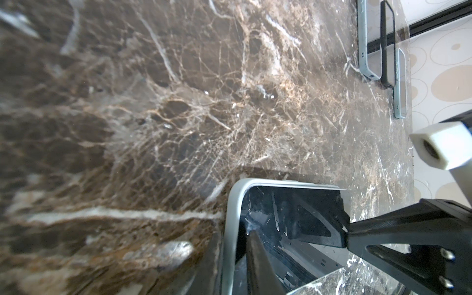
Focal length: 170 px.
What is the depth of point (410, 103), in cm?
52.0
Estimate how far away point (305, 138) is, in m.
0.159
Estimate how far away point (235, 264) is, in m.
0.090
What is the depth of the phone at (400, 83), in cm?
36.9
